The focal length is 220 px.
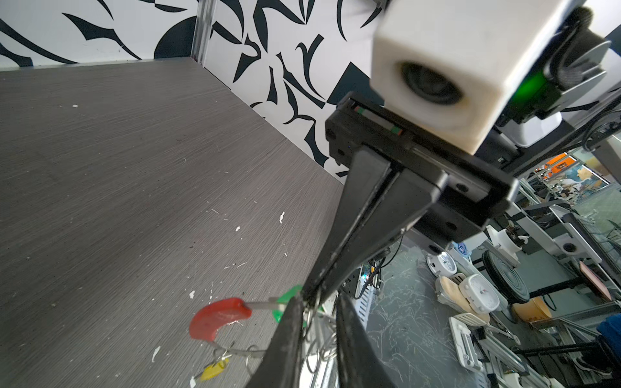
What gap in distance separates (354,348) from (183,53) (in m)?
0.947

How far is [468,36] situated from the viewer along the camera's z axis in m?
0.043

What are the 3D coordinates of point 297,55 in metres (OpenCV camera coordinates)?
(-0.068, -0.382, 0.683)

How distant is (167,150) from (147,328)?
32.7 cm

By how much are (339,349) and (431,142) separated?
3.78 inches

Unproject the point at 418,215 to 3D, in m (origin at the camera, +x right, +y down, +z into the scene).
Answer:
(0.046, 0.013, 0.100)

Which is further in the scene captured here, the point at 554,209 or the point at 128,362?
the point at 554,209

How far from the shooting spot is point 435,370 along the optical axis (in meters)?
0.488

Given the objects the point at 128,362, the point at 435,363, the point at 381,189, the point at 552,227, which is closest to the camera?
the point at 381,189

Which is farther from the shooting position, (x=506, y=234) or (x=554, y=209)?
(x=506, y=234)

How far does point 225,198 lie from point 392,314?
0.466 m

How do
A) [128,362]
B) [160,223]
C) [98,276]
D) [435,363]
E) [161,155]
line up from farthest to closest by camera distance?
[435,363] > [161,155] > [160,223] > [98,276] > [128,362]

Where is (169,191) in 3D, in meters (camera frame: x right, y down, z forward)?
(-0.292, 0.010, 0.423)

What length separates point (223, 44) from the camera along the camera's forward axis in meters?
0.749

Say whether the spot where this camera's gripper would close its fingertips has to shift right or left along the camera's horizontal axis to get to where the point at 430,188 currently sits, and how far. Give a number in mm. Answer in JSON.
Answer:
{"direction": "right", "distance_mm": 52}

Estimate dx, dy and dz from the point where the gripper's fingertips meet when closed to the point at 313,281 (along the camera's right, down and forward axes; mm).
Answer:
(-2, -7, 12)

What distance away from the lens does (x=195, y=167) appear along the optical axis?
0.487 m

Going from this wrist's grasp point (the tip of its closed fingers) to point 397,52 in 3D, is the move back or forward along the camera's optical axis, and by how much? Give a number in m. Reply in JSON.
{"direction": "back", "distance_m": 0.043}

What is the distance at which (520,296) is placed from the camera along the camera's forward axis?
130.0 cm

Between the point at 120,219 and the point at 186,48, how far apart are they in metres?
0.636

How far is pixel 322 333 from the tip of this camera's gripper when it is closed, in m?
0.022

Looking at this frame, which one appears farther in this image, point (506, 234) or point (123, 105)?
point (506, 234)

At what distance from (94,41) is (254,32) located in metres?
0.398

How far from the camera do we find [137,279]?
0.320 m

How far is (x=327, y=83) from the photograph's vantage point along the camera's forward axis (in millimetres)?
689

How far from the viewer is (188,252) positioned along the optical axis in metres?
0.376

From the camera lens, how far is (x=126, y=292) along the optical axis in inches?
12.04
